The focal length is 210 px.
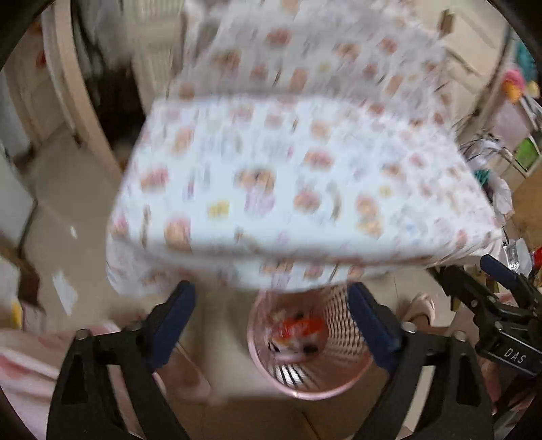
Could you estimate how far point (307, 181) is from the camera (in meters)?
0.188

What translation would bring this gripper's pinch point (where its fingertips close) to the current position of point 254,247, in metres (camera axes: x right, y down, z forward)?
(-0.011, -0.018, 0.029)

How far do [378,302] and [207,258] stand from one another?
57.1cm

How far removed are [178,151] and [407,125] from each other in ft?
1.265

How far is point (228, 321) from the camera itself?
498 millimetres

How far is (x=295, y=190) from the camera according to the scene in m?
0.181

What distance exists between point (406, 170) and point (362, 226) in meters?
0.131

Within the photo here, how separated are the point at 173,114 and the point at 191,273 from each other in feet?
0.711

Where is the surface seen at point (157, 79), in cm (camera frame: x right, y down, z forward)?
(-32.9, -42.8, 42.9)

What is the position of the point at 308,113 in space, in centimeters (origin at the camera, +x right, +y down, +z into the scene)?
(5.4, -15.9, 26.0)

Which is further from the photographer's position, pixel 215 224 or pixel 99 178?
pixel 99 178

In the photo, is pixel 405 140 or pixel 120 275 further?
pixel 405 140

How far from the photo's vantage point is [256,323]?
1.087 feet

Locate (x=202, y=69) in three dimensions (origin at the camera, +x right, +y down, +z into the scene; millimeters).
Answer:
(-88, -204, 204)

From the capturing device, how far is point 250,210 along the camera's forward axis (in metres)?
0.166

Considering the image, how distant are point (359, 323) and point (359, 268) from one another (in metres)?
0.164

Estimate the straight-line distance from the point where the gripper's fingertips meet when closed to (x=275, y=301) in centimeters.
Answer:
36.8

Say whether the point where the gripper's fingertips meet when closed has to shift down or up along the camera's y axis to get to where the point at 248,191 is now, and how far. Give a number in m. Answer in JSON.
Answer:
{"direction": "up", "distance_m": 0.064}

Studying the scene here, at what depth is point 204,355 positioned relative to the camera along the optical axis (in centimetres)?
44.0

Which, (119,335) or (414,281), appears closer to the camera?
(119,335)

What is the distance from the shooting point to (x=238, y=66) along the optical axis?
21.1cm

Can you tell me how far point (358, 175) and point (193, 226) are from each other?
16.7 cm

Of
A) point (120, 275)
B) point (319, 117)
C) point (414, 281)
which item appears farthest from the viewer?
point (414, 281)

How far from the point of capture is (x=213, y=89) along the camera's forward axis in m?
0.252

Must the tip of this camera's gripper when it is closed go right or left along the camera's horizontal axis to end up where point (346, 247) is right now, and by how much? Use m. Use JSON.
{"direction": "right", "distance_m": 0.064}

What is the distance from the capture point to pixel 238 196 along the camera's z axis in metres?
0.172

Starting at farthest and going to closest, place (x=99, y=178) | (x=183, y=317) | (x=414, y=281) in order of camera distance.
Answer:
(x=99, y=178) → (x=414, y=281) → (x=183, y=317)
